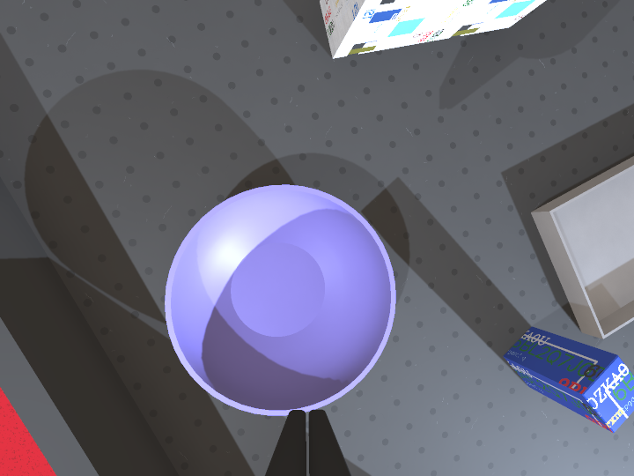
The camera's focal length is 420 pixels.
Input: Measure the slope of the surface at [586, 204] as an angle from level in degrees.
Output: 0
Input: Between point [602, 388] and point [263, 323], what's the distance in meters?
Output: 0.28
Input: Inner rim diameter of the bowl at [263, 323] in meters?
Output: 0.17
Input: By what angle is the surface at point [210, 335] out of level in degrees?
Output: 42
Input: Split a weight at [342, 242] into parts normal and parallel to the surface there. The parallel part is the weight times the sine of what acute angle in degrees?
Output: 45
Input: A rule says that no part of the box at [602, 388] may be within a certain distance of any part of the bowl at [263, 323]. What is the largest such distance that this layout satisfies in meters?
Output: 0.15
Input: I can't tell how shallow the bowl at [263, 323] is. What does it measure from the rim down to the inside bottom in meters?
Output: 0.06
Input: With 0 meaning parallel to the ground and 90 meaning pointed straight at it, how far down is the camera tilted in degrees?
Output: 79
